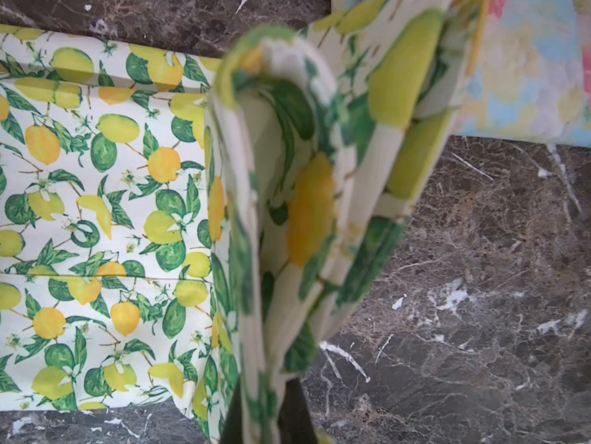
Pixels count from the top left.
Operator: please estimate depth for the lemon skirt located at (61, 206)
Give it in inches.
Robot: Roughly 7.5 in.
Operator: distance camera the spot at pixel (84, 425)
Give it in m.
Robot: Roughly 0.237 m.
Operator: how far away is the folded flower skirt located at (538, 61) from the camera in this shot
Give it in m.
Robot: Roughly 0.192 m.
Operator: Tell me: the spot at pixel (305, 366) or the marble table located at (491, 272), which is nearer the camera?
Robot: The spot at pixel (305, 366).
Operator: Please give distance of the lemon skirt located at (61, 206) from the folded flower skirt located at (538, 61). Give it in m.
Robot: Roughly 0.313 m.
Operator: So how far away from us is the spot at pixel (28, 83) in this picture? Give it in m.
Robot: Roughly 0.169 m.
